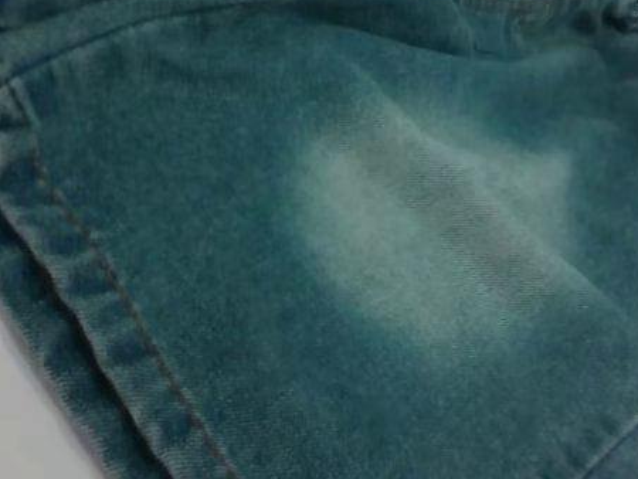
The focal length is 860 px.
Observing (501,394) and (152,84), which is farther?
(501,394)

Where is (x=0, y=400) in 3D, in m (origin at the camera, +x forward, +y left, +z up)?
(0.168, 0.063, -0.032)

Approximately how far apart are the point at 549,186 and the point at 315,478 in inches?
7.04

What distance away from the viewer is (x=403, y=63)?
0.999 feet

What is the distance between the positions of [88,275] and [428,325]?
0.345 feet

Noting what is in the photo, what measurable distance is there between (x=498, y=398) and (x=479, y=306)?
0.097 ft

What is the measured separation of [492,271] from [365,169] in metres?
0.05

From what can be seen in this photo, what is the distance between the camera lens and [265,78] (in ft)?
0.83

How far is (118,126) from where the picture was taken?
0.21 metres

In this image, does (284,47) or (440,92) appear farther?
(440,92)

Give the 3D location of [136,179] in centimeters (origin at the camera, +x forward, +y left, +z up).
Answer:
(20.9, 4.5, 1.5)

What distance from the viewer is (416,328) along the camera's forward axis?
0.25 metres

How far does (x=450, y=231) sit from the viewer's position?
278mm

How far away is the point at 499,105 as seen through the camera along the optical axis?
1.127 ft

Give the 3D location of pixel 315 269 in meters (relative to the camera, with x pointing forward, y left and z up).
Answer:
(0.234, 0.001, -0.008)

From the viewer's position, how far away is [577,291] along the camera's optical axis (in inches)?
11.96

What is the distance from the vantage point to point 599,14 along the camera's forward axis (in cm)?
48.6

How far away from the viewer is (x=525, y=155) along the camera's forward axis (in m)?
0.34

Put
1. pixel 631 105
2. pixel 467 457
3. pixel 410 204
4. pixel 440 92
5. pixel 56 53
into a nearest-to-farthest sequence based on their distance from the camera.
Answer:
1. pixel 56 53
2. pixel 467 457
3. pixel 410 204
4. pixel 440 92
5. pixel 631 105

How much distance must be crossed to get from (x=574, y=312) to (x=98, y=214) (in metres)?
0.17

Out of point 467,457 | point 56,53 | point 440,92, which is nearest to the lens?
point 56,53

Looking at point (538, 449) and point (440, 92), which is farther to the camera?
point (440, 92)
